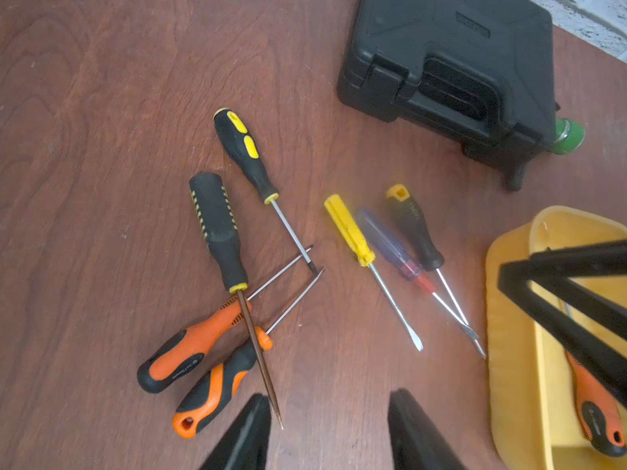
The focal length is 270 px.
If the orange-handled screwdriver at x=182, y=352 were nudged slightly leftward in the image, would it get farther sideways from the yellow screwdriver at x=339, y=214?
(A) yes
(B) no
(A)
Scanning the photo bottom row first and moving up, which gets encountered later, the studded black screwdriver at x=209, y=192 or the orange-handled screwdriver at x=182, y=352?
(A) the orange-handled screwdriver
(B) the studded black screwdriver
(B)
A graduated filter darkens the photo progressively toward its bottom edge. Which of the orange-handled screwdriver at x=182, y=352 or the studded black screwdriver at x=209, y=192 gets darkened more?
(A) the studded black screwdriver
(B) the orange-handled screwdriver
(B)
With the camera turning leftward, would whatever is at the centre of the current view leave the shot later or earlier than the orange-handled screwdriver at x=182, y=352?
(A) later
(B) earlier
(B)
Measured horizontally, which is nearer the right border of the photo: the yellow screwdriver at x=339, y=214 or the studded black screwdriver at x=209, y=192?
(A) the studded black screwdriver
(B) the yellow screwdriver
(B)
